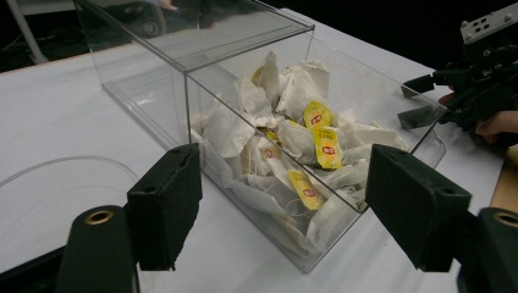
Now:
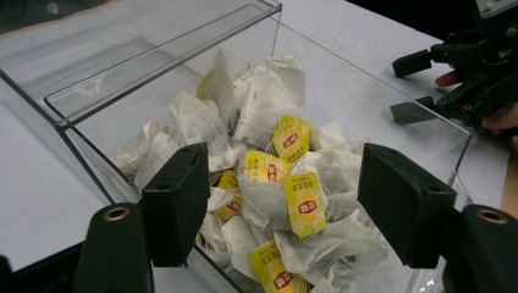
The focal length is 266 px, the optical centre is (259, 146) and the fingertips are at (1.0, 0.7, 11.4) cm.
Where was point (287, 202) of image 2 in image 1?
[315, 143]
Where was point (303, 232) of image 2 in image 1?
[325, 164]
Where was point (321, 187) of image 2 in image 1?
[339, 144]
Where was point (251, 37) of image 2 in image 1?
[290, 47]
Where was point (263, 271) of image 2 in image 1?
[296, 183]
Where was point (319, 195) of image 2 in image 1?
[337, 147]
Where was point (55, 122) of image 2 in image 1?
[180, 69]
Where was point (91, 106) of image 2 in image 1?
[200, 63]
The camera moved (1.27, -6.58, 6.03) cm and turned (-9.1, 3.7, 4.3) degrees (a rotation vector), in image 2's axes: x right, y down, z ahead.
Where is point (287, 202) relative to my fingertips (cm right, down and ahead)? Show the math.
Same point in image 1: (315, 143)
Lens distortion: small
Corrected for the turn = (315, 143) rotated by (9.1, -3.7, -4.3) degrees = (296, 97)
Disparity in y = 97 − 202 = -105 px
Pixels from centre = 97 − 146 = -49 px
Depth = (focal length × move down − pixels from centre × move ahead) / disparity = (266 × (-6.58) − (-49) × 6.03) / (-105) = (-1750.28 − (-295.47)) / (-105) = -1454.81 / (-105) = 13.9 cm
Right of the camera = (x − centre x) × depth / focal length = (287 − 259) × 13.9 / 266 = 1.5 cm
Down from the camera = (y − centre y) × depth / focal length = (202 − 146) × 13.9 / 266 = 2.9 cm
From the fingertips = (right, down, depth) − fingertips = (1.5, 2.9, 13.9) − (1.0, 0.7, 11.4) = (0.5, 2.2, 2.5) cm
Between the fingers? no
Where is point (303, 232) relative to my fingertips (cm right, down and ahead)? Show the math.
Same point in image 1: (325, 164)
Lens distortion: small
Corrected for the turn = (325, 164) rotated by (9.1, -3.7, -4.3) degrees = (307, 117)
Disparity in y = 117 − 232 = -115 px
Pixels from centre = 117 − 146 = -29 px
Depth = (focal length × move down − pixels from centre × move ahead) / disparity = (266 × (-6.58) − (-29) × 6.03) / (-115) = (-1750.28 − (-174.87)) / (-115) = -1575.41 / (-115) = 13.7 cm
Right of the camera = (x − centre x) × depth / focal length = (303 − 259) × 13.7 / 266 = 2.3 cm
Down from the camera = (y − centre y) × depth / focal length = (232 − 146) × 13.7 / 266 = 4.4 cm
From the fingertips = (right, down, depth) − fingertips = (2.3, 4.4, 13.7) − (1.0, 0.7, 11.4) = (1.3, 3.7, 2.3) cm
Between the fingers? no
